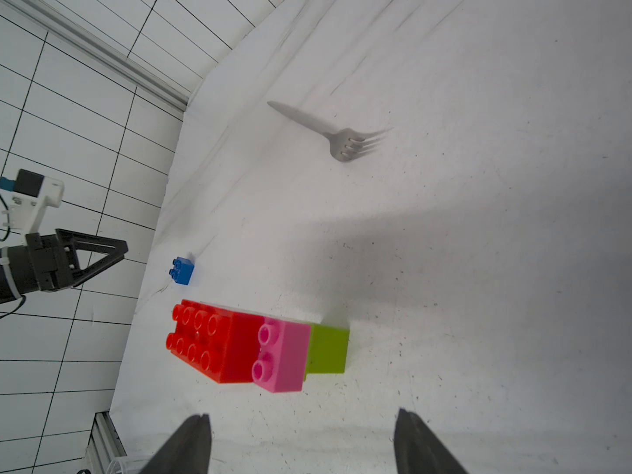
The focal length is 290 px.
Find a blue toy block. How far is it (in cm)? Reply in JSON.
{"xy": [184, 267], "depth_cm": 45.3}
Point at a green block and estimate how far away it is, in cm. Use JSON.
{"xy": [330, 340], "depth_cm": 21.7}
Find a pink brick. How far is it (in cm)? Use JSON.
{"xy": [283, 336], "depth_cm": 14.3}
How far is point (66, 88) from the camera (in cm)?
60.3
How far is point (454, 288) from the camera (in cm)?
18.0
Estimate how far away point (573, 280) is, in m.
0.142
